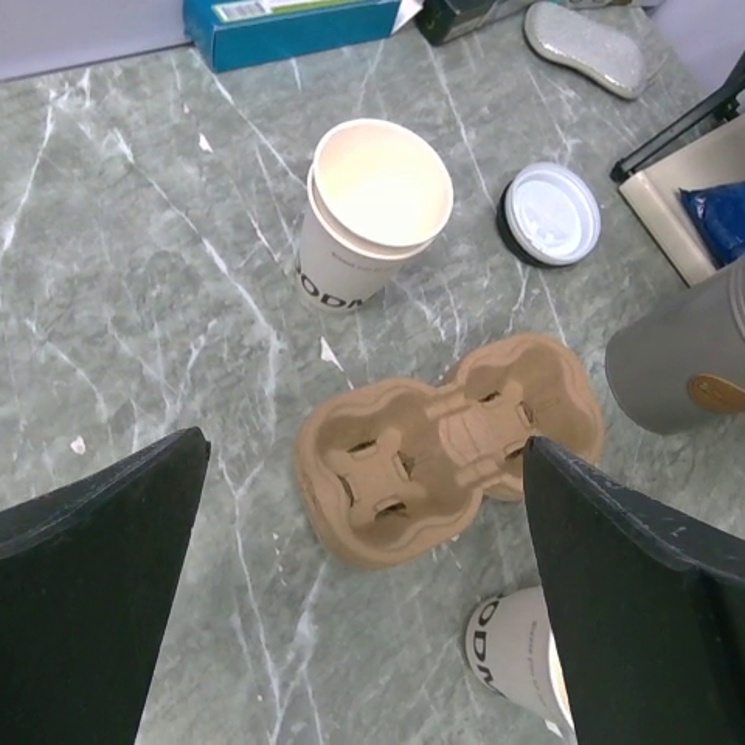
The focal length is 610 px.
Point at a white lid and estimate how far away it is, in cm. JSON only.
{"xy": [551, 208], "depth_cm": 54.3}
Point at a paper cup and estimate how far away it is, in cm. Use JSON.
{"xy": [509, 647], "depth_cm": 34.3}
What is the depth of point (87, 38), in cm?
46.3
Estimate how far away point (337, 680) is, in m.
0.38
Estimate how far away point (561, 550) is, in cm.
11.7
